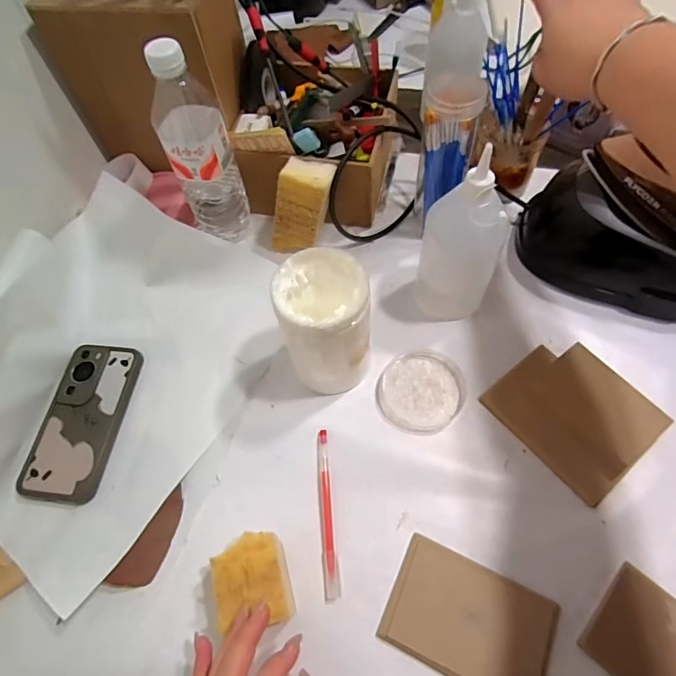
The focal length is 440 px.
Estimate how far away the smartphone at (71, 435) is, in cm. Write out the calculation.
Edges: (113, 346), (50, 502)
True span parallel to the image plane ≈ 17.7 cm
Span in the image = √((113 − 50)² + (502 − 346)²) = 168 px
Depth = focal length × true span ÷ span in the image = 440 × 17.7 ÷ 168 = 46.4 cm
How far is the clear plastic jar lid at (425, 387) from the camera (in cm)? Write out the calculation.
Edges: (375, 392), (465, 392)
True span parallel to the image plane ≈ 9.4 cm
Span in the image = 465 − 375 = 90 px
Depth = focal length × true span ÷ span in the image = 440 × 9.4 ÷ 90 = 46.0 cm
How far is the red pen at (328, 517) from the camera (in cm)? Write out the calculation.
Edges: (321, 429), (333, 601)
True span parallel to the image plane ≈ 15.8 cm
Span in the image = √((333 − 321)² + (601 − 429)²) = 172 px
Depth = focal length × true span ÷ span in the image = 440 × 15.8 ÷ 172 = 40.4 cm
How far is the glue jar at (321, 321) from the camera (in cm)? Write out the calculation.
Edges: (321, 247), (321, 394)
True span parallel to the image plane ≈ 14.0 cm
Span in the image = 394 − 247 = 147 px
Depth = focal length × true span ÷ span in the image = 440 × 14.0 ÷ 147 = 41.9 cm
